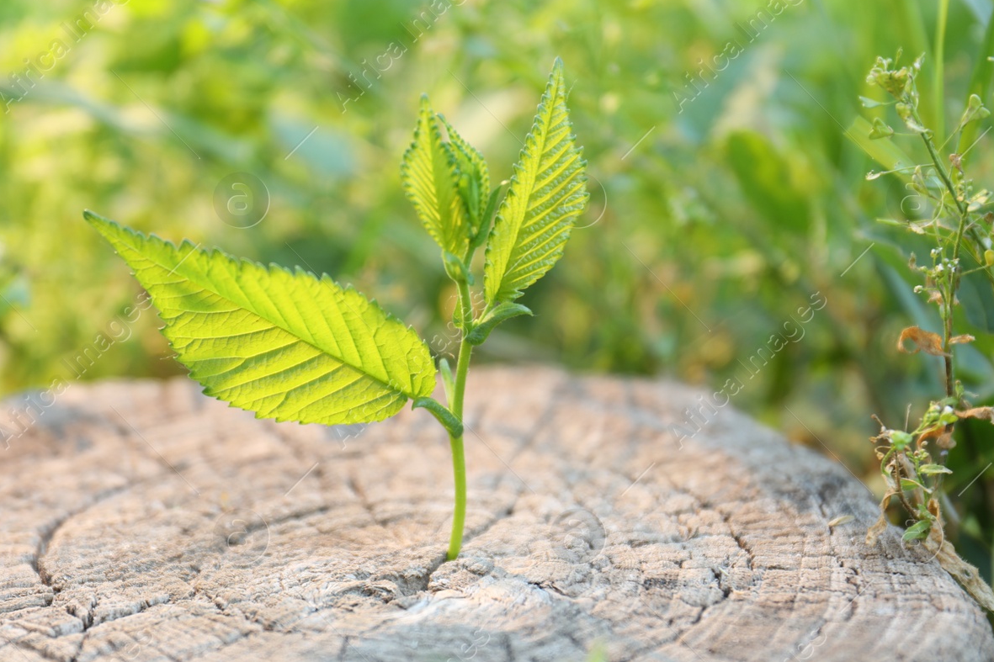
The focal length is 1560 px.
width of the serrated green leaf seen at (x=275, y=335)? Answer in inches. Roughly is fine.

1

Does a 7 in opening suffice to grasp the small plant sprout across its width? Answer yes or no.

yes

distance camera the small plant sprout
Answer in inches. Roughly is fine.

11

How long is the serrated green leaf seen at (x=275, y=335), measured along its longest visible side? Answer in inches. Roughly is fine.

3

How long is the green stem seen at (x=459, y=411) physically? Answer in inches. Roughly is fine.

2

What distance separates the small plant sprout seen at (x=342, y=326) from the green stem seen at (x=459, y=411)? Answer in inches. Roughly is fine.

1

